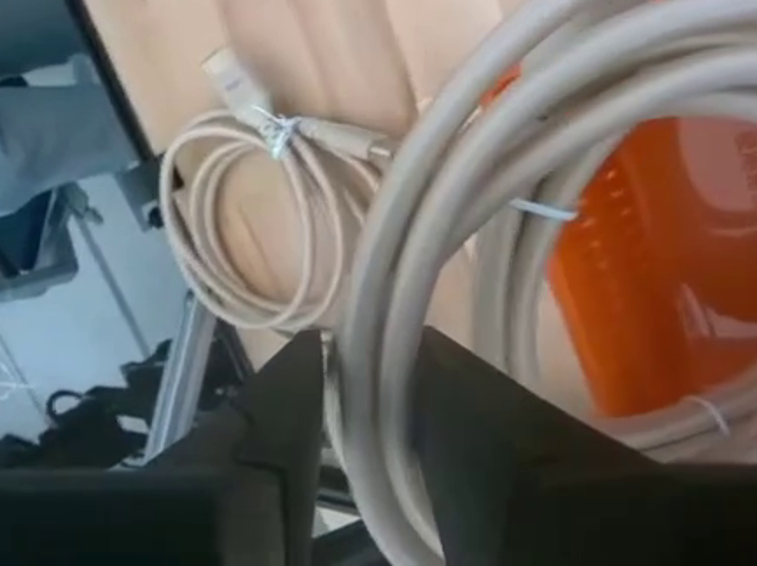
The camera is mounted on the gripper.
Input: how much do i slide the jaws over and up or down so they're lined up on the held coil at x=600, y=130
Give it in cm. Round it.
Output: 4 centimeters to the right, 4 centimeters up
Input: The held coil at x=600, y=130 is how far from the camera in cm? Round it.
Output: 9 centimeters
